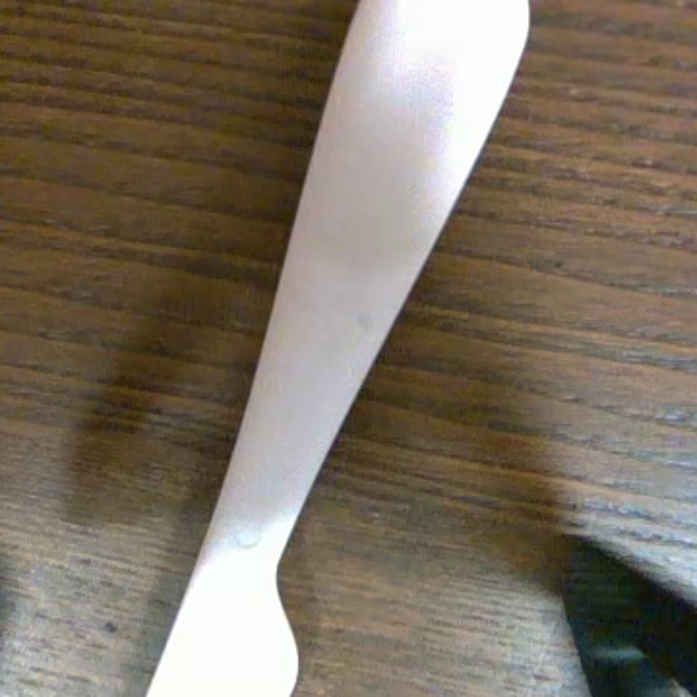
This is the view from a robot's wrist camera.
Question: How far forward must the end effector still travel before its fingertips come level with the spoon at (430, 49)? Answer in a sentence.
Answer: Along where the gripper points, the separation between its tips and the spoon at (430, 49) is 0.018 m.

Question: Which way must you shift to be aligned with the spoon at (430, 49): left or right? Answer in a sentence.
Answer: Relative to the end effector, the spoon at (430, 49) falls on the right.

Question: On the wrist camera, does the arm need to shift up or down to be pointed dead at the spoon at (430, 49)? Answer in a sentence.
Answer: In the gripper's camera frame, the direction toward the spoon at (430, 49) is up.

